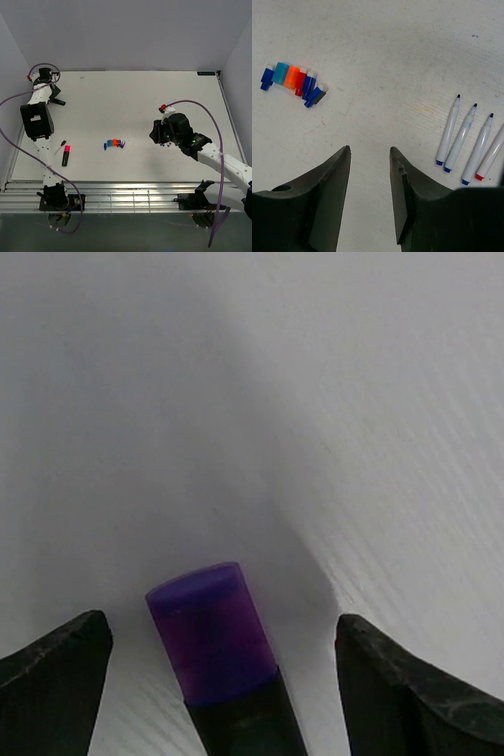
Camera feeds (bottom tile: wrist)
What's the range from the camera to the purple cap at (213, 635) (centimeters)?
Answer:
From the viewpoint of this photo, the purple cap at (213, 635) is 13.6 cm away.
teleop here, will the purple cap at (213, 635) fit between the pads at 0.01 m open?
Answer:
Nope
